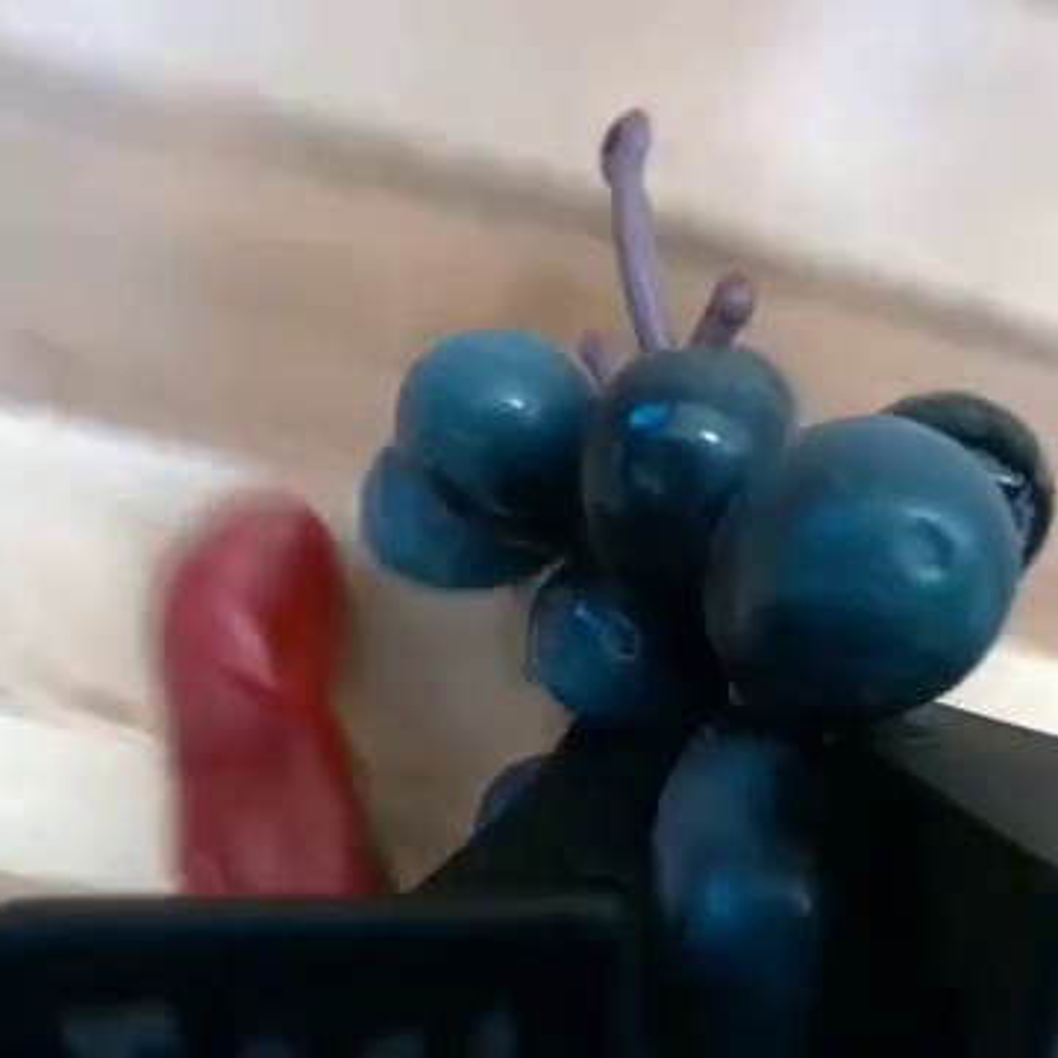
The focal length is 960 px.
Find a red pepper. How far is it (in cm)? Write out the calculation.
Position in the image: (271, 818)
Opposite edges: (168, 717), (328, 694)
Size in pixels = sqrt((328 - 168)^2 + (717 - 694)^2) = 162 px
Actual size ≈ 2.0 cm
Distance from the camera = focal length * actual size / size in pixels = 960 * 2.0 / 162 = 11.9 cm
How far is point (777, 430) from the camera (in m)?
0.086
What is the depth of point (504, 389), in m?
0.092
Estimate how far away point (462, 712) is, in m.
0.144
